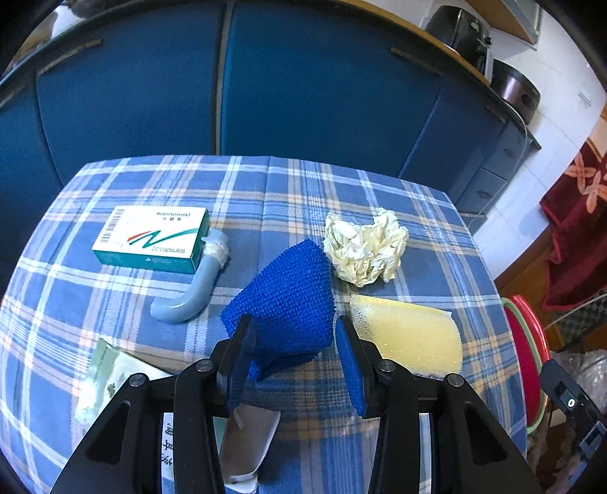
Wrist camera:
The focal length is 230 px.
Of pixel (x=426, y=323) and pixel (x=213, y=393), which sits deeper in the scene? pixel (x=426, y=323)
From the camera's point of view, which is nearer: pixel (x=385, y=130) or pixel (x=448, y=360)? pixel (x=448, y=360)
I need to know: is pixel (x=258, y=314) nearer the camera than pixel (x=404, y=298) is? yes
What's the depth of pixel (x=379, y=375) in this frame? 7.3 cm
